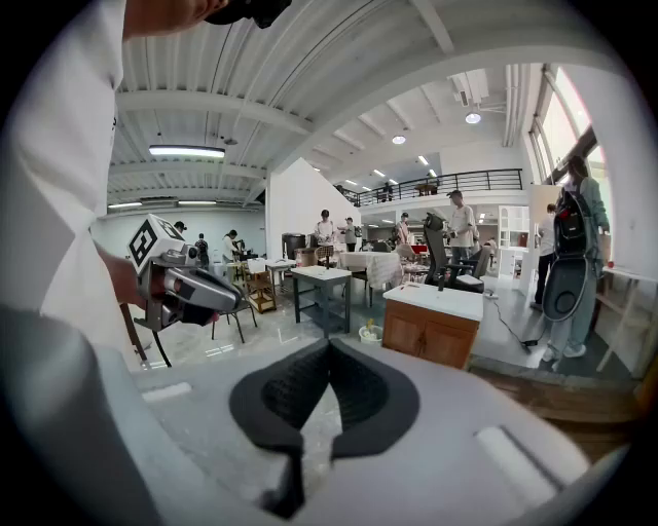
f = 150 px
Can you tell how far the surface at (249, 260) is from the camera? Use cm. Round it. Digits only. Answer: 249
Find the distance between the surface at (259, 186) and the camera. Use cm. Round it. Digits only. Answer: 367
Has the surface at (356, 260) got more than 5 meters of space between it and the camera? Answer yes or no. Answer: no
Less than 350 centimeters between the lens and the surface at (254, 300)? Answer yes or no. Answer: yes
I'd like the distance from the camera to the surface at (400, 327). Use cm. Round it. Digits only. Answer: 96
